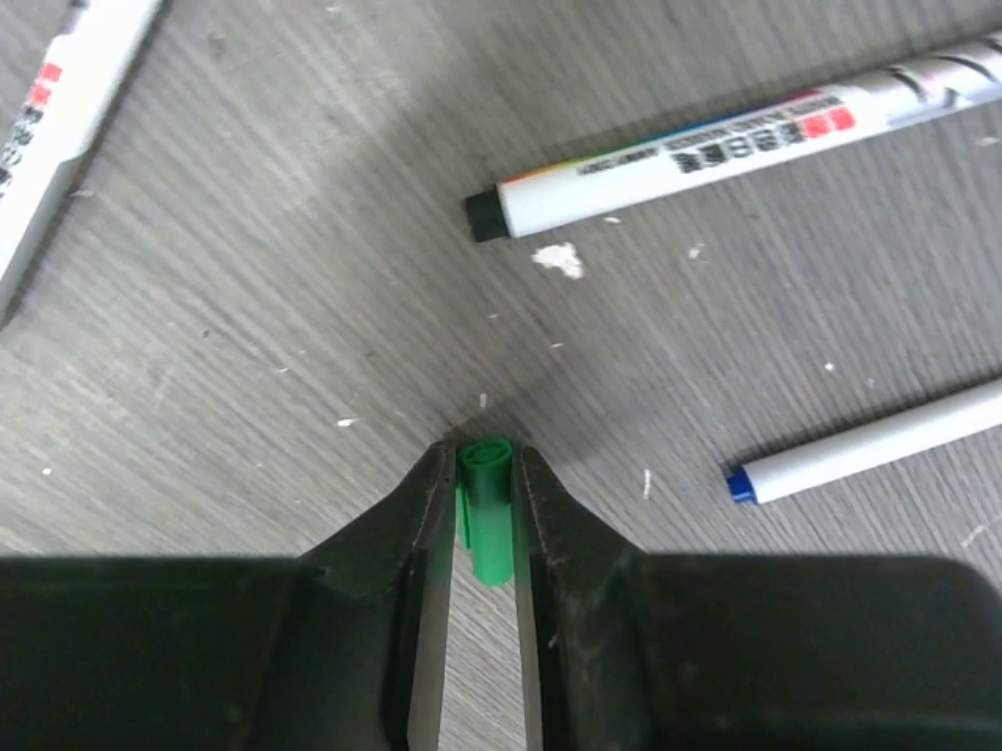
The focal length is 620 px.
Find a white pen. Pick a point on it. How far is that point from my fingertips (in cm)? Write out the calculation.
Where the fingertips would meet: at (483, 456), depth ≈ 14.9 cm
White pen: at (944, 421), depth ≈ 13.9 cm
Ahead = object depth − fingertip depth = 13.9 − 14.9 = -1.0 cm
Right of the fingertips ≈ 10.5 cm
Down from the fingertips ≈ -0.9 cm
Total distance = √(ahead² + right² + down²) = √((-1.0)² + 10.5² + (-0.9)²) = 10.6 cm
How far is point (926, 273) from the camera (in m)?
0.13
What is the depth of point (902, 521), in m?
0.17
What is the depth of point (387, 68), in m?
0.11
